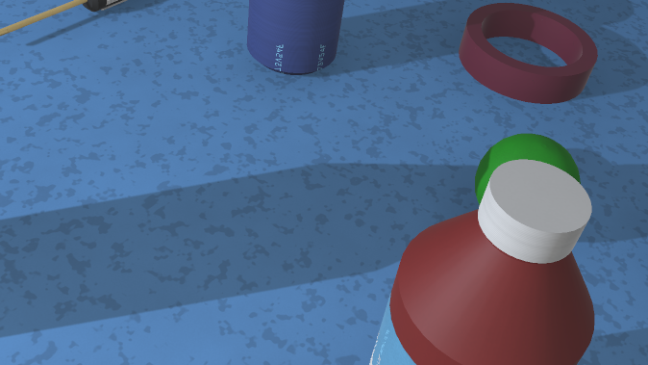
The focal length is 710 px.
Can you tell how far the bottle seen at [487, 304] is from the camera? Report lengths in cm. Reply in plain English.
In this image, the depth of the bottle seen at [487, 304] is roughly 20.8 cm.

Need depth of the surface at [584, 268] from the camera. Report lengths in cm. Reply in plain English.
The depth of the surface at [584, 268] is 38.8 cm.

What's the camera's distance to the surface at [522, 194]? Report lengths in cm. Reply in plain English.
The camera is separated from the surface at [522, 194] by 20.2 cm.

What's the depth of the surface at [518, 39] in this frame? Report lengths in cm. Reply in plain English.
In camera coordinates, the surface at [518, 39] has a depth of 55.9 cm.

Is the surface at [539, 204] or is the surface at [121, 110] the farther one from the camera? Reply in plain English.
Of the surface at [539, 204] and the surface at [121, 110], the more distant from the viewpoint is the surface at [121, 110].

